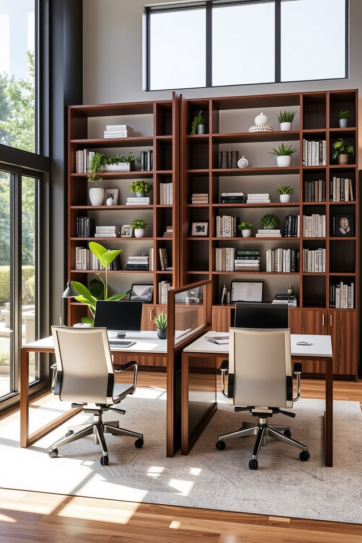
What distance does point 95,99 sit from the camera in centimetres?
652

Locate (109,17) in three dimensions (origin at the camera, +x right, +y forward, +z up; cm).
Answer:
(-86, 645, 307)

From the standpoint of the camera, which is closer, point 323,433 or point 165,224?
point 323,433

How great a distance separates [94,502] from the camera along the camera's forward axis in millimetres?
2945

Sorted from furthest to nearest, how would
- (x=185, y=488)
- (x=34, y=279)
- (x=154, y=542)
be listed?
(x=34, y=279)
(x=185, y=488)
(x=154, y=542)

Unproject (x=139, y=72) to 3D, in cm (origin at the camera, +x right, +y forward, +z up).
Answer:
(-50, 639, 238)

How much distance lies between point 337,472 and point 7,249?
3.31 meters

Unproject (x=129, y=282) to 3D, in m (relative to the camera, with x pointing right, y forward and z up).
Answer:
(-0.62, 6.50, -0.14)

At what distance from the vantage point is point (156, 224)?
5949mm

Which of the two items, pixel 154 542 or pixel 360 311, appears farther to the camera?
pixel 360 311

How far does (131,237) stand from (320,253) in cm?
213

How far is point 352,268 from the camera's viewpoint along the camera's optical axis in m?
5.88

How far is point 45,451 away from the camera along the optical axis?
3.70m

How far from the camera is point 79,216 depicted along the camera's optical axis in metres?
6.37

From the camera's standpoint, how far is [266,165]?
242 inches

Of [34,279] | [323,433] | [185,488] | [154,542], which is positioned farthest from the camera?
[34,279]

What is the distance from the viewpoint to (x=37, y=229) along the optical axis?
5559mm

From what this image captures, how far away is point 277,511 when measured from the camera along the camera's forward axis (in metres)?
2.82

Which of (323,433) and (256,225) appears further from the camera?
(256,225)

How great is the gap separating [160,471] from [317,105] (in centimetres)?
436

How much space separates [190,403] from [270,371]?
75 centimetres

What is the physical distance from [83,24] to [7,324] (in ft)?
12.8

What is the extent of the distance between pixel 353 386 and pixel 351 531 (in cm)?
303
